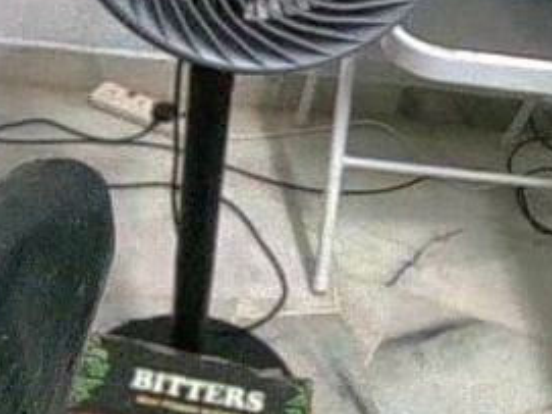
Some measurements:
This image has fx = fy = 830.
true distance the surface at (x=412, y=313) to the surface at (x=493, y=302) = 13.1 cm
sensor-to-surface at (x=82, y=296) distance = 9.4 cm
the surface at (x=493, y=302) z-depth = 118.2 cm
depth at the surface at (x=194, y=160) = 75.0 cm
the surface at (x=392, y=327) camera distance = 111.8 cm
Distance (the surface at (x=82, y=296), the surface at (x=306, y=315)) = 102.4 cm
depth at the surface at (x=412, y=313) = 114.2 cm
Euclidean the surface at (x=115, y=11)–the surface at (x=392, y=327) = 72.1 cm
